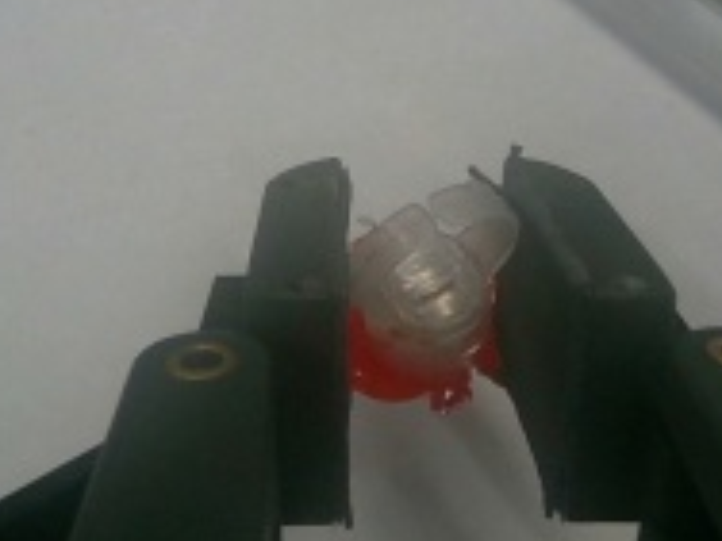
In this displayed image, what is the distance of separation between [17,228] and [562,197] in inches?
4.09

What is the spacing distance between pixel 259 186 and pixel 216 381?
85 millimetres

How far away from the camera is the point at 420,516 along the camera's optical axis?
12.3 centimetres

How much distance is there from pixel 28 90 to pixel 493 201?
0.112 meters

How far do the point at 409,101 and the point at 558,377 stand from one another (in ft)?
0.286

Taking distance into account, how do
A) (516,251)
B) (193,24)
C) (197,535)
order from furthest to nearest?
(193,24) → (516,251) → (197,535)

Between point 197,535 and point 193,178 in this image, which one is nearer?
point 197,535

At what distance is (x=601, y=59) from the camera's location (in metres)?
0.157

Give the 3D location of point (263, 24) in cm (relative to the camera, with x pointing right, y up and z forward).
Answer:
(-2.0, 5.0, 16.8)

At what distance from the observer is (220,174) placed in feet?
0.501

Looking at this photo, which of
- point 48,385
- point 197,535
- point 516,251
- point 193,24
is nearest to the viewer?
point 197,535

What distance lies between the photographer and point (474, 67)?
15.9 cm

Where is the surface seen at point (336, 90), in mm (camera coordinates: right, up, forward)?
(-5, 35, 159)

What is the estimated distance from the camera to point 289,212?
0.091 m

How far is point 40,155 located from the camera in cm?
15.8

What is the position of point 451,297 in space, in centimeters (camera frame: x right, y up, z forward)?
(1.0, -0.3, 9.0)

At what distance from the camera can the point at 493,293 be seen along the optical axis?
9.4cm

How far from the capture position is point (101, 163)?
0.512 feet

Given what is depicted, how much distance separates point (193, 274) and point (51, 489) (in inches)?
3.02

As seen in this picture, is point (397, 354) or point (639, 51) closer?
point (397, 354)

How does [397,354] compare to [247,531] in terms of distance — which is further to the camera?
[397,354]

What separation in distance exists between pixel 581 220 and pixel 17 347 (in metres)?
0.099

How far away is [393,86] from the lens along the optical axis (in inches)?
6.22
